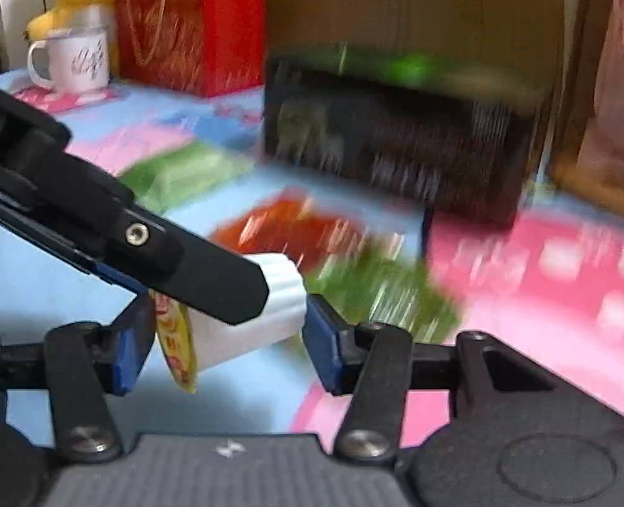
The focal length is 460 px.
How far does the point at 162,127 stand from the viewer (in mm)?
425

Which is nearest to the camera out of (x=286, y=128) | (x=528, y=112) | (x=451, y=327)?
(x=451, y=327)

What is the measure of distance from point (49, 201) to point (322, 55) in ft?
0.920

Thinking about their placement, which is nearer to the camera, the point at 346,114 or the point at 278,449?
the point at 278,449

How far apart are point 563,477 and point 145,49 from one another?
62.9 cm

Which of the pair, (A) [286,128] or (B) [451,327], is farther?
(A) [286,128]

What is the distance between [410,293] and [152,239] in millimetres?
139

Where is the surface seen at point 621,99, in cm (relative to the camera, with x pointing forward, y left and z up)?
(33.5, -28.2, 12.1)

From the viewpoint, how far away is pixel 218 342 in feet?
0.436

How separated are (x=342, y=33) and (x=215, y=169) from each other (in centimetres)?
31.0

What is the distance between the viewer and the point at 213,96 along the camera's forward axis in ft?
1.704

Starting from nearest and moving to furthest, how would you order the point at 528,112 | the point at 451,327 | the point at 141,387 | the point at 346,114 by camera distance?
the point at 141,387, the point at 451,327, the point at 528,112, the point at 346,114

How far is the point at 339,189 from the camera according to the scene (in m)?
0.327

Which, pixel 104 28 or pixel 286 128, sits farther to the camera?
pixel 104 28

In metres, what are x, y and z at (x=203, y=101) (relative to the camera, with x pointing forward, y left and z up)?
(0.506, 0.121, 0.172)

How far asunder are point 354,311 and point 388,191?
13.4cm

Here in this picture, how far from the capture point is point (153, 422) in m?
0.164

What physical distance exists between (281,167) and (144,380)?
8.51 inches

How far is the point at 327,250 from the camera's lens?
243 mm

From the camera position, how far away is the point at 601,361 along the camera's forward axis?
19.0cm

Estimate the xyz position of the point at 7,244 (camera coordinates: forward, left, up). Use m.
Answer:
(0.248, 0.186, 0.001)

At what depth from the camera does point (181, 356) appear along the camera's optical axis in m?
0.133

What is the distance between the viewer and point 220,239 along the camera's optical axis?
26.3 centimetres
